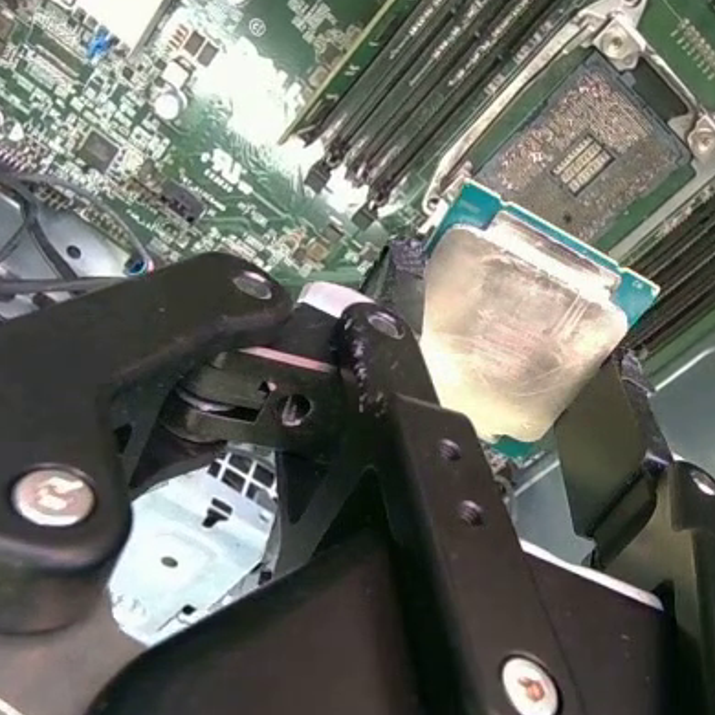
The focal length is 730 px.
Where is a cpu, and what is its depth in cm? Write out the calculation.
Position in the image: (517, 319)
Opposite edges: (425, 268), (592, 375)
Size in pixels = sqrt((592 - 425)**2 + (375 - 268)**2) = 198 px
Physical size ~ 4.1 cm
Depth = focal length * physical size / size in pixels = 730 * 4.1 / 198 = 15.1 cm
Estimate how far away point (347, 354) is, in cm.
10.6
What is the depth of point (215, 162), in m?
0.260
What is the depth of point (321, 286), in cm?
12.5
